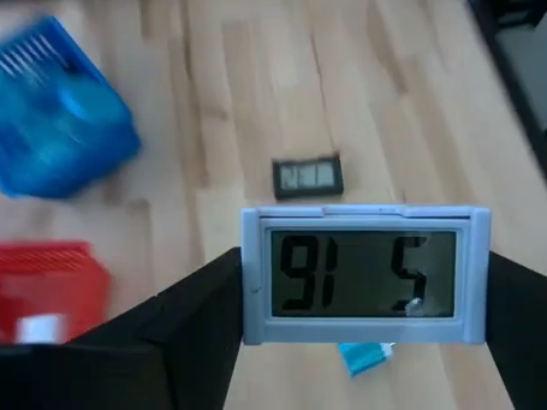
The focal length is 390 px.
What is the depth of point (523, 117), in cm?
40.4
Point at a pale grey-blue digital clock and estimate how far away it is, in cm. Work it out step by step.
Pixel: (363, 275)
Opposite edges: (243, 275), (487, 273)
Span in the image = sqrt((487 - 243)^2 + (275 - 273)^2) = 244 px
True span ≈ 5.9 cm
Distance from the camera = focal length * true span / span in the image = 390 * 5.9 / 244 = 9.4 cm
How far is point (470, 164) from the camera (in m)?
0.382
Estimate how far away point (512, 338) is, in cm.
8.4
